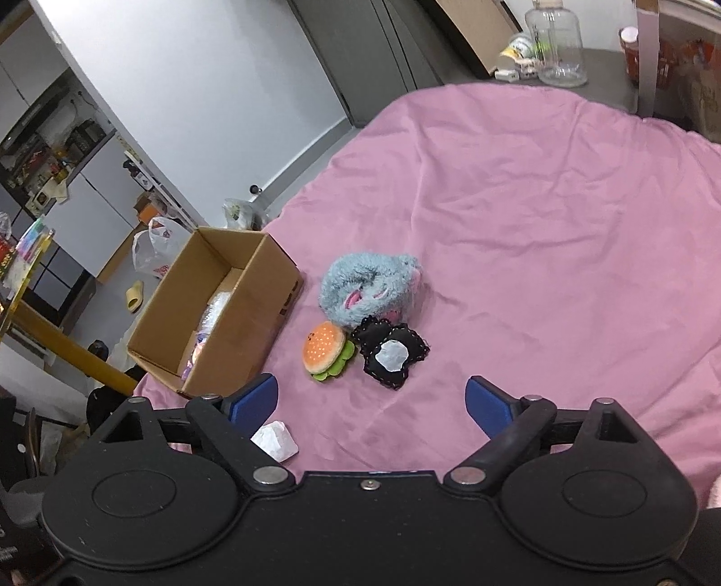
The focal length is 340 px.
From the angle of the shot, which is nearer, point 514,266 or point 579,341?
point 579,341

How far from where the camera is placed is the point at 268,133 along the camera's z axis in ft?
4.358

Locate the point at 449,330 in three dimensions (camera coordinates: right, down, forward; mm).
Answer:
(72, 30, 303)

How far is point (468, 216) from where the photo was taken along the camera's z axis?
0.370 meters

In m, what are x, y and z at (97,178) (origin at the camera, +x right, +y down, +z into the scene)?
(-1.857, -0.804, 1.606)

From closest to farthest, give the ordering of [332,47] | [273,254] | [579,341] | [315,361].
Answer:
[579,341], [315,361], [273,254], [332,47]

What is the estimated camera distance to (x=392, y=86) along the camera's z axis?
125.0 cm

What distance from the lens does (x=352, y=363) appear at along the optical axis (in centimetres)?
33.0

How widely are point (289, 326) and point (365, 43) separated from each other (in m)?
1.302

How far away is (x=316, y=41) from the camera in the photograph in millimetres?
1226

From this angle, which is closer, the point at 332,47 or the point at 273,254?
the point at 273,254

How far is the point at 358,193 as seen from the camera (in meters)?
0.479

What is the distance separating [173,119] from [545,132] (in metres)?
1.261

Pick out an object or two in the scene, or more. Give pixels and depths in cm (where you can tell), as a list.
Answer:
- clear jar [557, 42]
- burger plush [326, 347]: 32.0 cm
- cardboard box [266, 287]: 35.7 cm
- pink sheet [540, 203]: 33.8 cm
- fluffy blue-grey plush [369, 287]: 30.1 cm

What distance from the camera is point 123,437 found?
0.219 feet

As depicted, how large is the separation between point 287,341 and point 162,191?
138.8 centimetres

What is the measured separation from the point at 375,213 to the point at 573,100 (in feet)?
1.256

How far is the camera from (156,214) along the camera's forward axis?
1.598 metres
